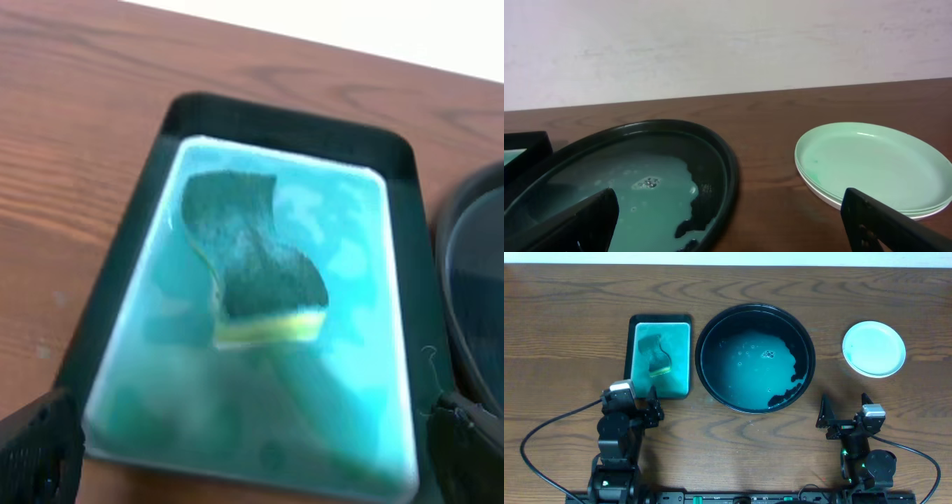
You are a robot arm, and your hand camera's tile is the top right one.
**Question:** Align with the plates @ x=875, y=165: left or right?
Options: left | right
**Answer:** right

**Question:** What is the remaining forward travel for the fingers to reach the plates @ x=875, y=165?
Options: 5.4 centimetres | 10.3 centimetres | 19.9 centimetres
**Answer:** 19.9 centimetres

